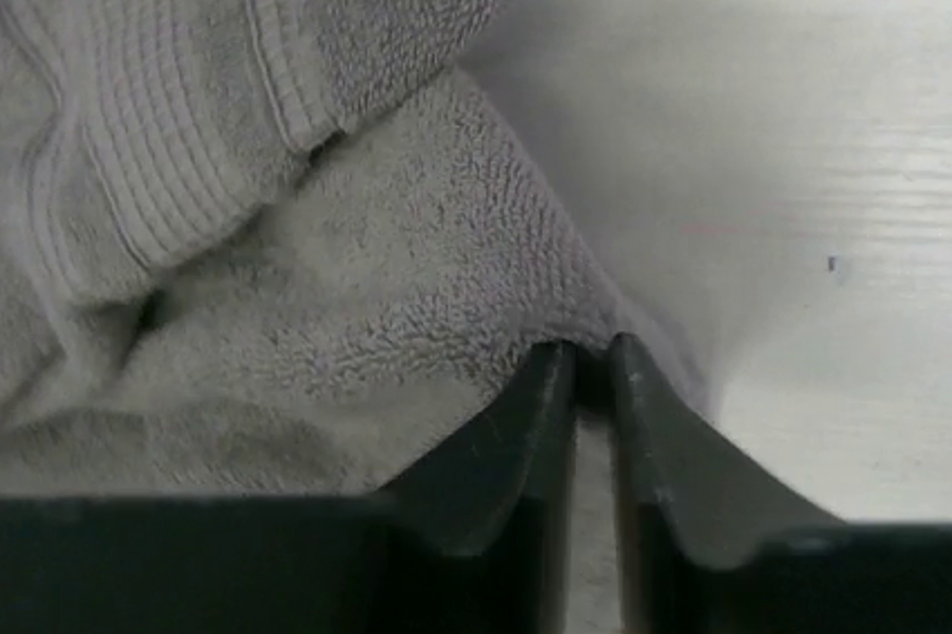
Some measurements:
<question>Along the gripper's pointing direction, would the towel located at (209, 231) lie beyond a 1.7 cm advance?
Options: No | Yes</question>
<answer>Yes</answer>
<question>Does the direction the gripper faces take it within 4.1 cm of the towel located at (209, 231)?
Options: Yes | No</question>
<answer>No</answer>
